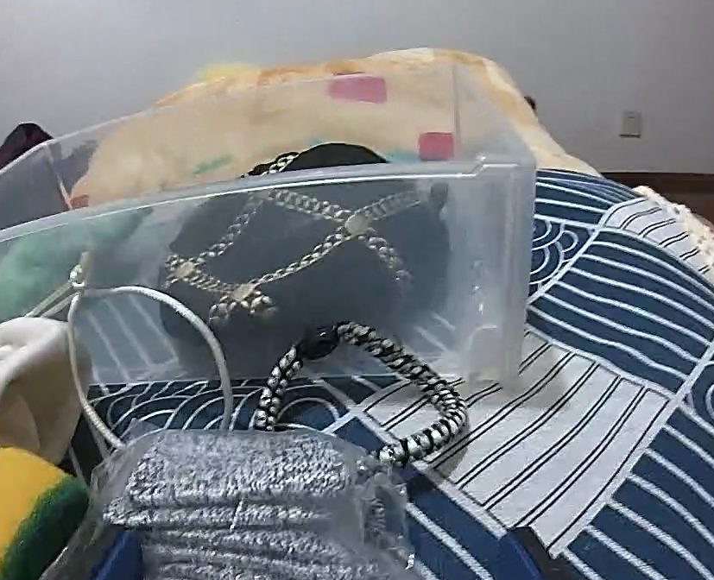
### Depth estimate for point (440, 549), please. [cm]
11.7 cm, roughly.

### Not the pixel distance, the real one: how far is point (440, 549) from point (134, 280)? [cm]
Approximately 11.8 cm.

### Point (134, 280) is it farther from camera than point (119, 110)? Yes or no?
No.

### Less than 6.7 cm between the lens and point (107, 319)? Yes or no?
No.

